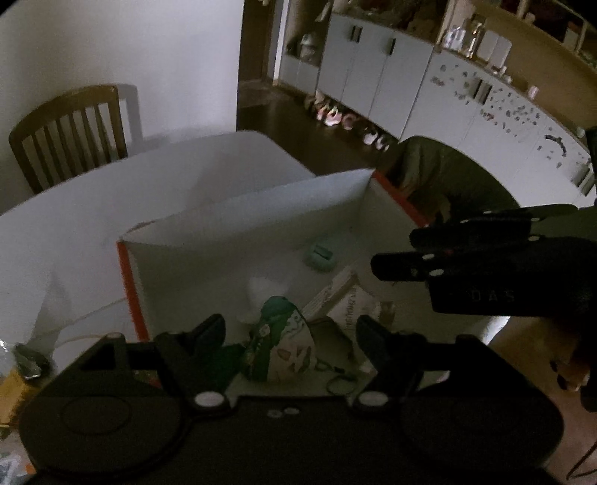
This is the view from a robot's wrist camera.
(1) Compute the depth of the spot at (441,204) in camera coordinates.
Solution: 0.596 m
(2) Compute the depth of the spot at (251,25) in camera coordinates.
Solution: 2.032 m
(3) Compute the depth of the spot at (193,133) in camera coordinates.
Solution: 1.148 m
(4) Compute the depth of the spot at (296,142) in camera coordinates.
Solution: 1.918 m
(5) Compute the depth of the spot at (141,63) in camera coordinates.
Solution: 0.748 m
